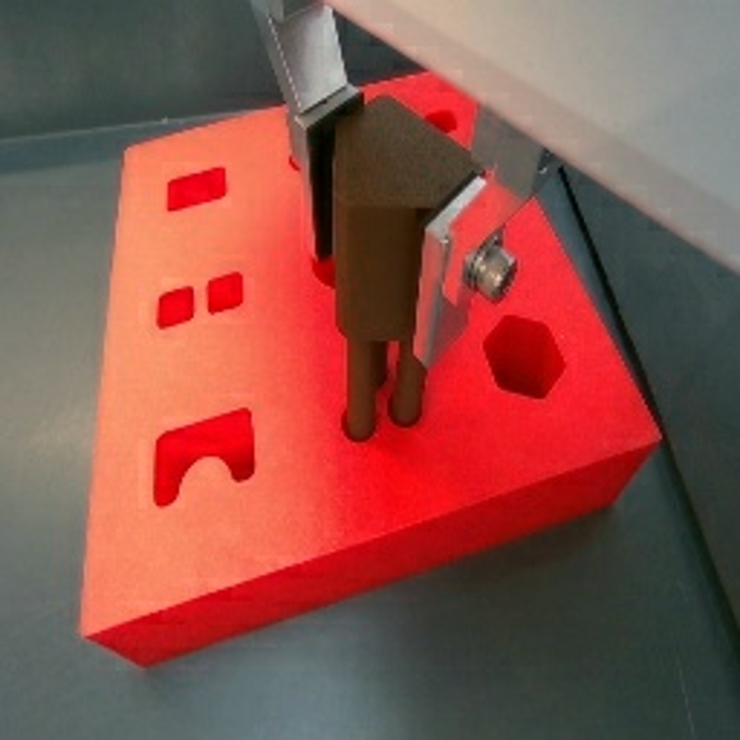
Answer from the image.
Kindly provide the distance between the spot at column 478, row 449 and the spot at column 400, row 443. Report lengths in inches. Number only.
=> 1.2
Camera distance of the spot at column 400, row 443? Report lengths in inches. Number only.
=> 7.3
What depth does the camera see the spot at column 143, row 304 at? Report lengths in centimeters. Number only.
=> 22.5
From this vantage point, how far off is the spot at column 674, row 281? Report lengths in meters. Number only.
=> 0.239
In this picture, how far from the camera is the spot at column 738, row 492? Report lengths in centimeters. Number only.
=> 19.4
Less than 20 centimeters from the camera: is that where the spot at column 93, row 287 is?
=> No.
